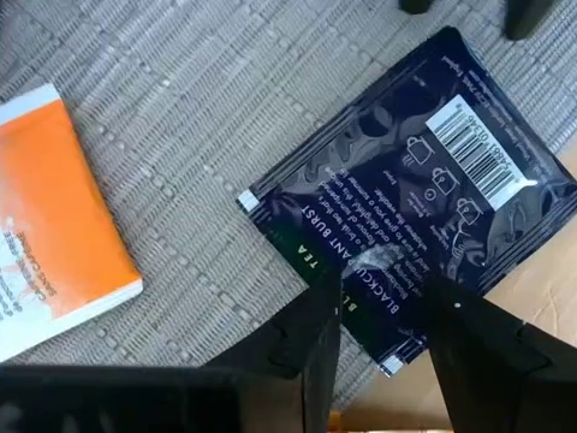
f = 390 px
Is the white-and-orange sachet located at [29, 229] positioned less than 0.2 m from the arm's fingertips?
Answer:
Yes
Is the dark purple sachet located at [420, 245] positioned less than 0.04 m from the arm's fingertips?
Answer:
Yes
